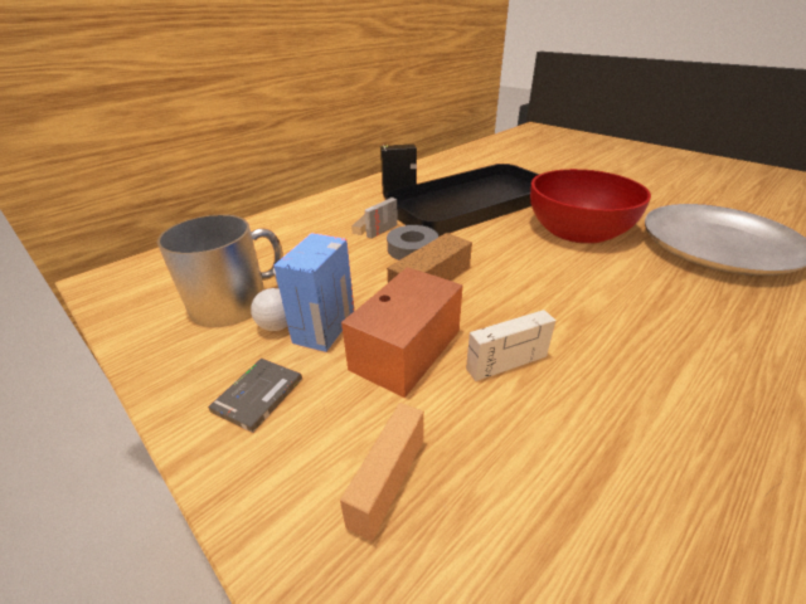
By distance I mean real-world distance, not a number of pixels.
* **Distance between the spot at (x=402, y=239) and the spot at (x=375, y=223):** 48 mm
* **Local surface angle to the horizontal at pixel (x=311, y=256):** 0 deg
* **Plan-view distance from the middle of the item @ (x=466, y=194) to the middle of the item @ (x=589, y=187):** 173 mm
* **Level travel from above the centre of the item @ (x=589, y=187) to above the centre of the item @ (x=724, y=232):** 170 mm
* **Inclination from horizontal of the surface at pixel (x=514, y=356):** 90 deg
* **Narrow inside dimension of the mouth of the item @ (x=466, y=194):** 128 mm
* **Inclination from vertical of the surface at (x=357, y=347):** 0 deg
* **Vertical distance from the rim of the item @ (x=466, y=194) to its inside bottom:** 19 mm
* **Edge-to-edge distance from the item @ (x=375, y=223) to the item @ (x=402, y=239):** 29 mm
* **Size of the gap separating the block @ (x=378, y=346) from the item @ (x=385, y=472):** 34 mm
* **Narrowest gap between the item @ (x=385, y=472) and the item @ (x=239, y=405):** 103 mm
